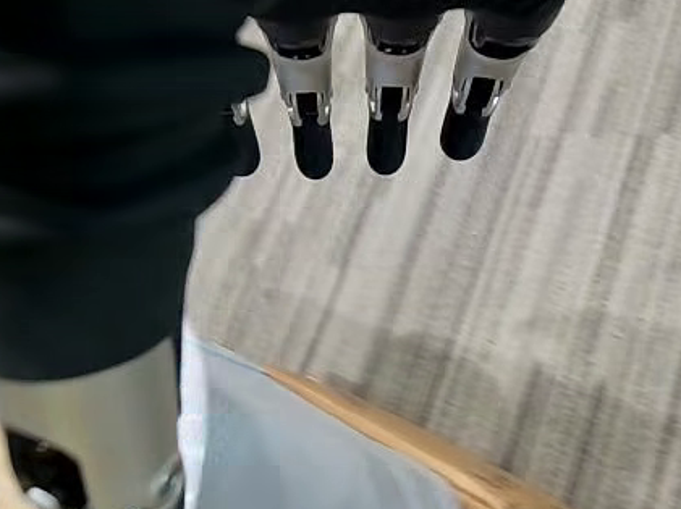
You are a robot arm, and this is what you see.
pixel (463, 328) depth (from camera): 66.2 centimeters
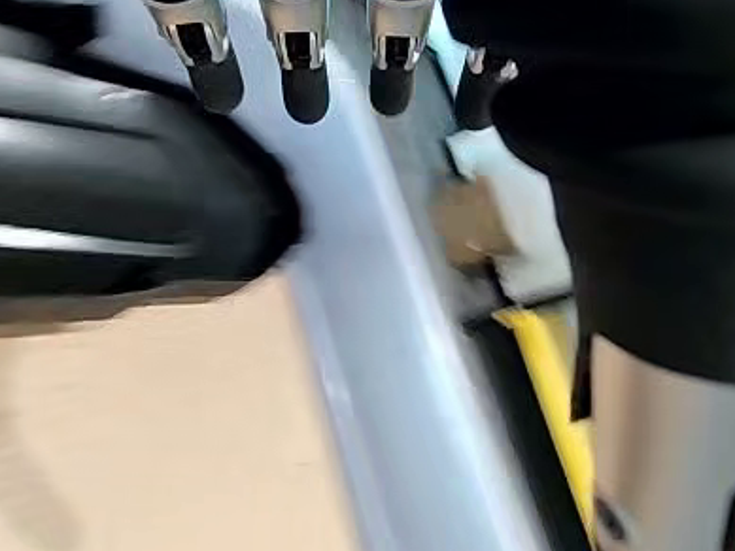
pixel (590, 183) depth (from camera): 6.2 centimeters
